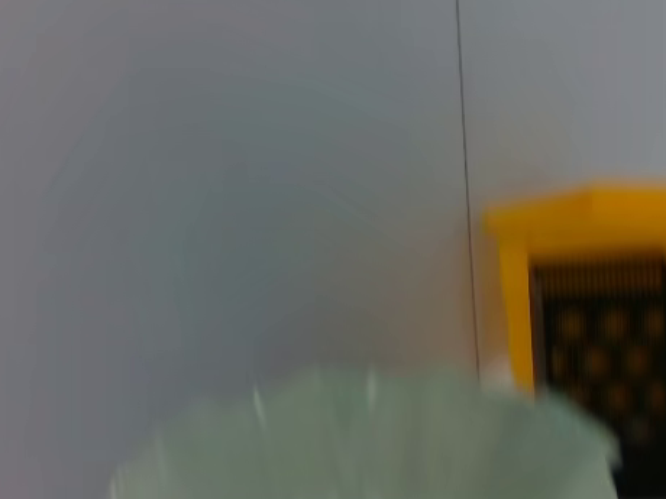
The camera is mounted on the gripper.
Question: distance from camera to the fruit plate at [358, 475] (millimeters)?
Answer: Estimated at 456mm.

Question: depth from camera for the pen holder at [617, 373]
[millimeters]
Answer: 438mm, roughly.

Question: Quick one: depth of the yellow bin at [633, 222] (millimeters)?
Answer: Close to 527mm.

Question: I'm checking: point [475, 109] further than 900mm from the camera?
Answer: no

